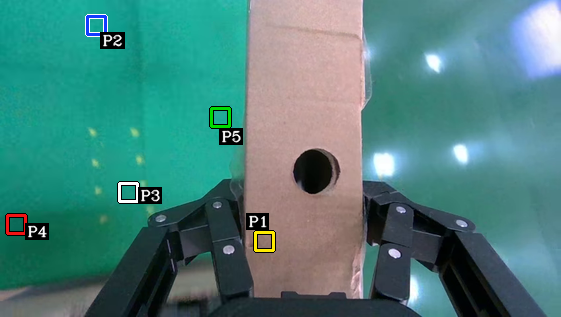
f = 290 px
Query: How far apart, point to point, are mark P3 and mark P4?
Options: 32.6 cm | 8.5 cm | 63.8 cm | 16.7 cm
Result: 16.7 cm
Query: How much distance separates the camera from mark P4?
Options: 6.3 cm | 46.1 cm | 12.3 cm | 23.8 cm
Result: 46.1 cm
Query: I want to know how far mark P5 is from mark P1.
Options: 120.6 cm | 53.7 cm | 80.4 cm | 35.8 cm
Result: 53.7 cm
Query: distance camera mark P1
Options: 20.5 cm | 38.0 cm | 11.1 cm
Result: 11.1 cm
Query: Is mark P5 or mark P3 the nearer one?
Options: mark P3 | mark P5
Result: mark P3
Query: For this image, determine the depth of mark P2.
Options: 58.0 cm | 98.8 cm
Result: 58.0 cm
